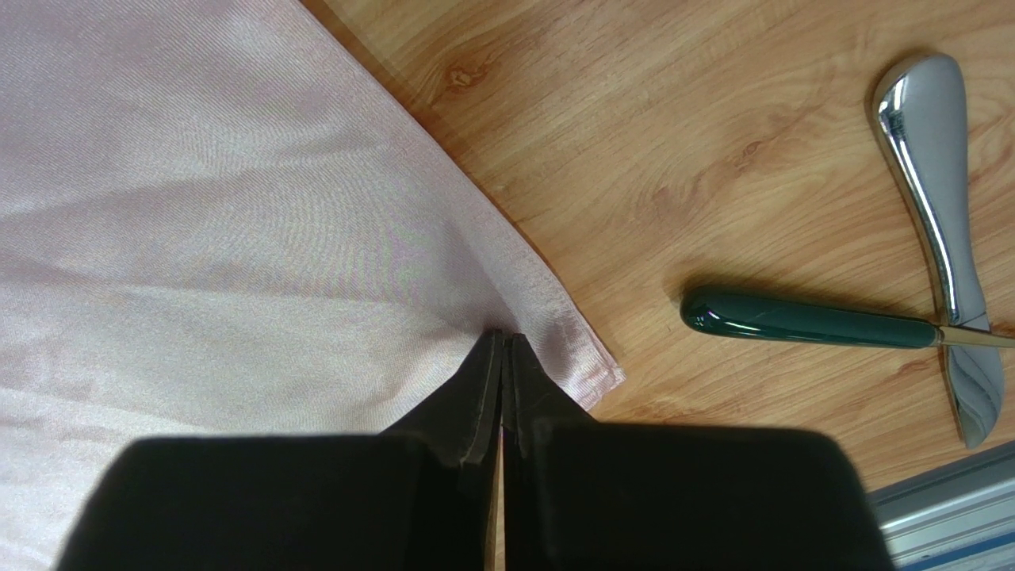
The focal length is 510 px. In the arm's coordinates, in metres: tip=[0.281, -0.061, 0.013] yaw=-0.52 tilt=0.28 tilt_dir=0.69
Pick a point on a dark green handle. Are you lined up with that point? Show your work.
Dark green handle: pixel (727, 312)
Going straight down, the gripper lands at: (498, 337)
Error right in the image ≈ 0.063 m
Error up in the image ≈ 0.012 m
Image right, in the arm's axes = (cos(yaw), sin(yaw)) = (cos(-0.52), sin(-0.52)) = (0.868, -0.497)
Image up, in the arm's axes = (-sin(yaw), cos(yaw)) = (0.497, 0.868)
Move = error right · image right + error up · image up = 0.063 · (0.868, -0.497) + 0.012 · (0.497, 0.868) = (0.061, -0.021) m
Goal = tip + move = (0.281, -0.061) + (0.061, -0.021) = (0.342, -0.082) m
Distance to move = √(0.061² + (-0.021)²) = 0.065 m
Lined up (within 0.02 m)? 0.065 ≥ 0.02, so no
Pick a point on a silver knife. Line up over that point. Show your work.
Silver knife: pixel (917, 109)
Going straight down, the gripper lands at: (498, 337)
Error right in the image ≈ 0.096 m
Error up in the image ≈ 0.065 m
Image right, in the arm's axes = (cos(yaw), sin(yaw)) = (cos(-0.52), sin(-0.52)) = (0.868, -0.497)
Image up, in the arm's axes = (-sin(yaw), cos(yaw)) = (0.497, 0.868)
Move = error right · image right + error up · image up = 0.096 · (0.868, -0.497) + 0.065 · (0.497, 0.868) = (0.116, 0.009) m
Goal = tip + move = (0.281, -0.061) + (0.116, 0.009) = (0.397, -0.052) m
Distance to move = √(0.116² + 0.009²) = 0.116 m
Already lined up (within 0.02 m)? 0.116 ≥ 0.02, so no
